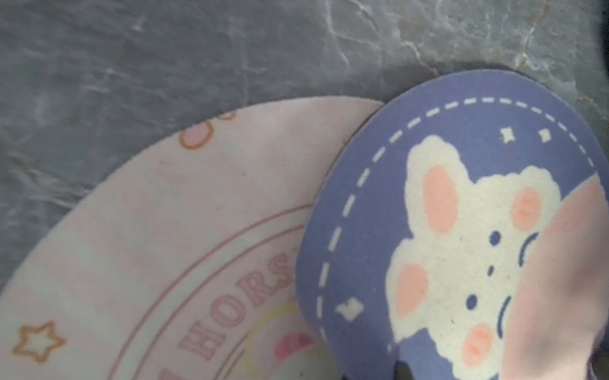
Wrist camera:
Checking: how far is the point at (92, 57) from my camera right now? 8.1 cm or so.
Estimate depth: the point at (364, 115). Depth: 9.4 cm.
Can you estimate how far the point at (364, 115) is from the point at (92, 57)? Close to 6.3 cm.
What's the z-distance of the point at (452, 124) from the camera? 9.8 cm, roughly.
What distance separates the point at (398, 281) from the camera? Around 10.0 cm.
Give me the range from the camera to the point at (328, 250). About 9.3 cm from the camera.
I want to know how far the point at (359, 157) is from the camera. The camera is 9.2 cm from the point at (359, 157).
